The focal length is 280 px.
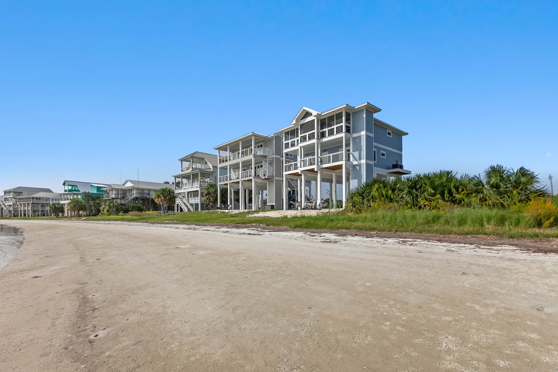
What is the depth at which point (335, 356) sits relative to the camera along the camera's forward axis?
91.4 inches

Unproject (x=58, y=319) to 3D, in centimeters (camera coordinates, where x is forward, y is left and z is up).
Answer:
(329, 257, -155)

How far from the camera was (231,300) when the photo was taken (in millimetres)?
3668

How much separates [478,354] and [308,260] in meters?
3.94

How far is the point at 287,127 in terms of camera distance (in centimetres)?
3453

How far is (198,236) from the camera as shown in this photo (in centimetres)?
1188

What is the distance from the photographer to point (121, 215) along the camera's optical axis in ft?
159

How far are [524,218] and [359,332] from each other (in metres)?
10.9

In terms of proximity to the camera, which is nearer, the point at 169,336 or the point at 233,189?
the point at 169,336

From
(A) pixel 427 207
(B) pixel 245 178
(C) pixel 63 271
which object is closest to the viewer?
(C) pixel 63 271

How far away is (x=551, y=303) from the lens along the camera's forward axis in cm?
327

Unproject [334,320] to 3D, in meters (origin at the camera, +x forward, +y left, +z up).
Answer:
(2.99, -0.58, -1.42)

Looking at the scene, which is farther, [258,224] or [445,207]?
[258,224]

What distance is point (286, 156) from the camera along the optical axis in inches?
1642

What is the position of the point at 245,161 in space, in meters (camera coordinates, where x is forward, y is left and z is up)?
(42.28, 5.05, 3.72)

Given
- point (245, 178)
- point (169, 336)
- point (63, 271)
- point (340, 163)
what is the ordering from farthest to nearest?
point (245, 178) → point (340, 163) → point (63, 271) → point (169, 336)

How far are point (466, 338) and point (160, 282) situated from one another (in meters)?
4.19

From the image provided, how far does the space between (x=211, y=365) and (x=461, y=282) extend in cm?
379

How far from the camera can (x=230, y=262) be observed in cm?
604

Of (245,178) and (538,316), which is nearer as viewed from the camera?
(538,316)

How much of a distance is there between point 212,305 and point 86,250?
776 cm

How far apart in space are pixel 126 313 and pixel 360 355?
8.91ft

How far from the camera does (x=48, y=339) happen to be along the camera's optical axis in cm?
279
